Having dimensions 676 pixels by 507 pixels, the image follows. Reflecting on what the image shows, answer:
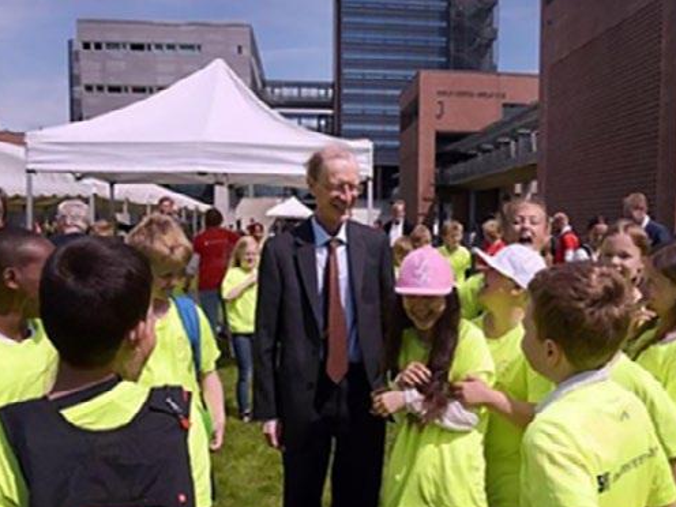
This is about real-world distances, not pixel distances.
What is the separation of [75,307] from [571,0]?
26.1 meters

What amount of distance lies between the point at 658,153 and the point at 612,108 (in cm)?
347

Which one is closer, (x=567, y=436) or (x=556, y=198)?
(x=567, y=436)

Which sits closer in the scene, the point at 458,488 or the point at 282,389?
the point at 458,488

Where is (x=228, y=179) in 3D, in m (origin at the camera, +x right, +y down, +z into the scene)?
(-1.44, -0.98, 10.34)

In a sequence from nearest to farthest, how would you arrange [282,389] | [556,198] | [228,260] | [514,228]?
[282,389]
[514,228]
[228,260]
[556,198]

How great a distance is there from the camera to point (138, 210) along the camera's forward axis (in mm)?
24788

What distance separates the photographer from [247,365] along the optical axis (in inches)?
290

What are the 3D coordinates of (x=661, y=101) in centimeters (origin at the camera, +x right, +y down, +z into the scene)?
(807, -380, 1888)

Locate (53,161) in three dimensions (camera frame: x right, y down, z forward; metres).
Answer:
(-2.89, -0.94, 8.16)

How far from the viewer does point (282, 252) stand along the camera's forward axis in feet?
11.3

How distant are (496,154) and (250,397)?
3825 cm

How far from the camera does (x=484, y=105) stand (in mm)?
59626

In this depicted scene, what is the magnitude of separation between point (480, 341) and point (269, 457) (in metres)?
3.56

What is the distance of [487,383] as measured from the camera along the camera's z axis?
2.78m

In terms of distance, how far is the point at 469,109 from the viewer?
59018mm

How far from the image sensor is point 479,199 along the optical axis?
5795 centimetres

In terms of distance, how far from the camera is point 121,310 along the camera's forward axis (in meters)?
1.59

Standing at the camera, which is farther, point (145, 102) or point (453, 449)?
point (145, 102)

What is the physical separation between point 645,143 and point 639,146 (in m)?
0.32

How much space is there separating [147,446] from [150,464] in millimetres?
36

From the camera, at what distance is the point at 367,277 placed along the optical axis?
3449mm

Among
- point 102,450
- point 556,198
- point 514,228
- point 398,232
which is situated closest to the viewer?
point 102,450
